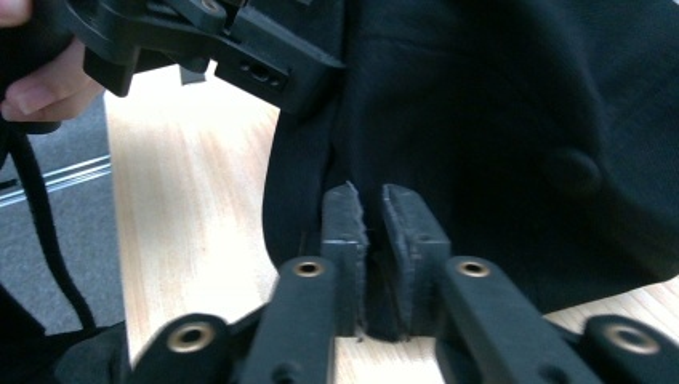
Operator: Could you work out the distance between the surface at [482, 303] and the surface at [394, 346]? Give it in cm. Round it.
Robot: Roughly 11 centimetres in a straight line.
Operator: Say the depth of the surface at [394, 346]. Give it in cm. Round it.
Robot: It's roughly 16 centimetres from the lens.
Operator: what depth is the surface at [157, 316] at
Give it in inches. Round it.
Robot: Around 7 inches.
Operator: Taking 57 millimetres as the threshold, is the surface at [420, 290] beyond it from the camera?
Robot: yes
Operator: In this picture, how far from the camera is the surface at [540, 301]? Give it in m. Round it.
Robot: I'd say 0.14 metres.
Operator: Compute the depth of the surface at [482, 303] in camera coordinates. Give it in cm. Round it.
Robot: I'd say 6 centimetres.
